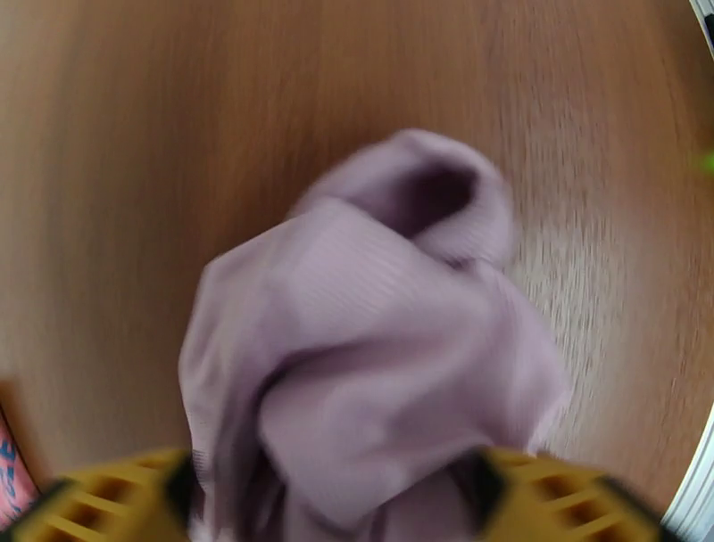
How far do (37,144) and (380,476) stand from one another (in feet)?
0.708

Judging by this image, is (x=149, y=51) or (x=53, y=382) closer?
(x=149, y=51)

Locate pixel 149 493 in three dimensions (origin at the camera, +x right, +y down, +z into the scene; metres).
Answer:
(-0.042, 0.047, 0.064)

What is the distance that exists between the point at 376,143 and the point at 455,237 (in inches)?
1.58

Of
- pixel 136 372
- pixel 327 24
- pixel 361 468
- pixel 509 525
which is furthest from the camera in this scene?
pixel 136 372

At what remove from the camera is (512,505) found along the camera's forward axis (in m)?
0.067

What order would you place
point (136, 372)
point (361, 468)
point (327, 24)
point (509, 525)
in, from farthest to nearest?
point (136, 372)
point (327, 24)
point (361, 468)
point (509, 525)

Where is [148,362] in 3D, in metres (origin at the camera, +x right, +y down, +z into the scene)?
(-0.082, 0.035, 0.142)

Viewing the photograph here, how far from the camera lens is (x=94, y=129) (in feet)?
0.423

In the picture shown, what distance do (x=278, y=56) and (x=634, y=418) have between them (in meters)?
0.211

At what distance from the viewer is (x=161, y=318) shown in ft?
0.451

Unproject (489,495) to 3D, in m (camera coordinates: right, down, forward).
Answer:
(0.039, 0.056, 0.080)

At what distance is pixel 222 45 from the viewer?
0.117m

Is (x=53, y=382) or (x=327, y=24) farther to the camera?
(x=53, y=382)

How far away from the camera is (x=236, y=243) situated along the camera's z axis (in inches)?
5.01

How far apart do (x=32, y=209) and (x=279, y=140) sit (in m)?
0.142

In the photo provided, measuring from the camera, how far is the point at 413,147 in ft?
0.346

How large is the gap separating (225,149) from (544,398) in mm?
142

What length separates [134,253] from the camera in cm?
13.5

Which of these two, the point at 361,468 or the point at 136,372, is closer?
the point at 361,468

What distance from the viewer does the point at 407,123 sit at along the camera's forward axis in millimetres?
114

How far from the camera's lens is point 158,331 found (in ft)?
0.455
